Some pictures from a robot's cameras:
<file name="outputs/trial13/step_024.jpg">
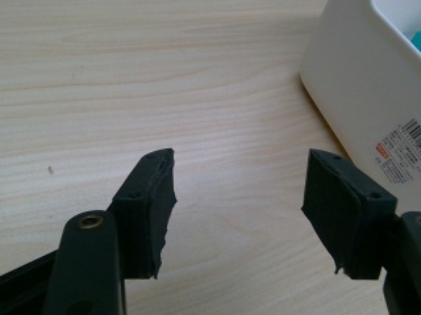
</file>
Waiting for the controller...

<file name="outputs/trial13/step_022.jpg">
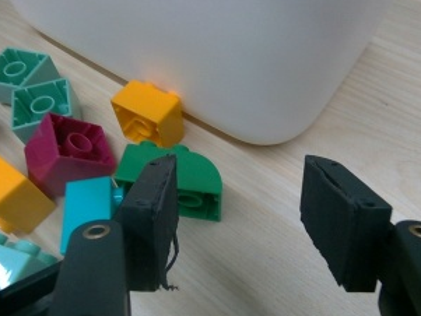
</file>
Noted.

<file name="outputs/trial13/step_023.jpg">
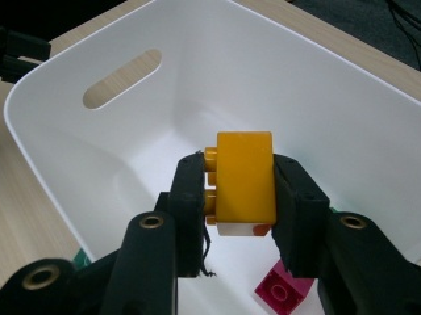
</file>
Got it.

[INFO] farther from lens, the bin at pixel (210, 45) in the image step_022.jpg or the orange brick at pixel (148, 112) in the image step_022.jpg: the orange brick
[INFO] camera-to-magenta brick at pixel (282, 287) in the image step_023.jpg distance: 8.9 inches
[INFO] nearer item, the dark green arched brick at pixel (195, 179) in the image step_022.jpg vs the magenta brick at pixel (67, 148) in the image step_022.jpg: the dark green arched brick
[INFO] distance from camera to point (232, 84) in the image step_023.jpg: 11.4 inches
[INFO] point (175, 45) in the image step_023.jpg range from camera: 10.5 inches
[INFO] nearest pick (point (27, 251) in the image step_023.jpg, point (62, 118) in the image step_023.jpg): point (62, 118) in the image step_023.jpg
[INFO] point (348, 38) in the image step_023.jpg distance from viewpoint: 15.9 inches
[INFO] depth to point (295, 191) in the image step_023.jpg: 3.1 inches
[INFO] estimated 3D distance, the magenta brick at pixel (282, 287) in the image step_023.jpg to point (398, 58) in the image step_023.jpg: 55.2 inches
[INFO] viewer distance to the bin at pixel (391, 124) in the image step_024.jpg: 6.1 inches
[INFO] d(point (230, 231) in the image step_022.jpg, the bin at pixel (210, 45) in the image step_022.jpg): 3.4 inches
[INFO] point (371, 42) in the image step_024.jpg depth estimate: 6.2 inches
